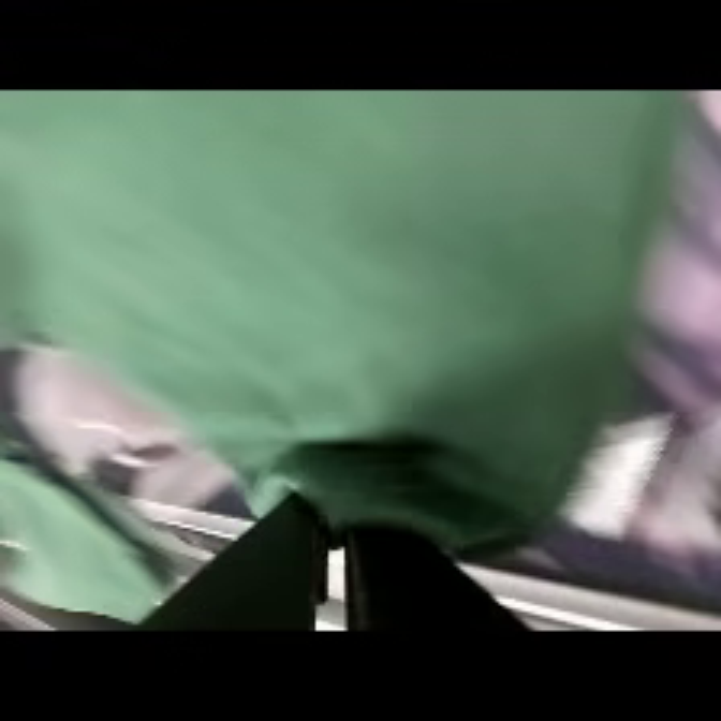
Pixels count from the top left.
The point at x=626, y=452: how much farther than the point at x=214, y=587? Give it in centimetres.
3.1
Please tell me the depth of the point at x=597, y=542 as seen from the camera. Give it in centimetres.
15.6
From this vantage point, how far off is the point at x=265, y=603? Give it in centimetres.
10.4
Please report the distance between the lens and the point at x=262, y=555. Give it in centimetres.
12.2
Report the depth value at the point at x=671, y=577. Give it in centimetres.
14.9
